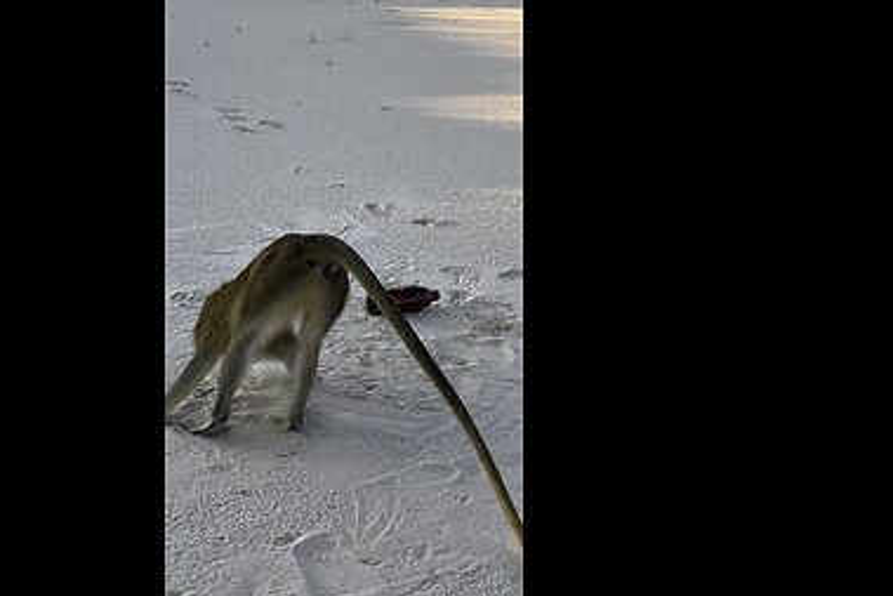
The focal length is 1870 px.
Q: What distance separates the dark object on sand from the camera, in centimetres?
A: 349
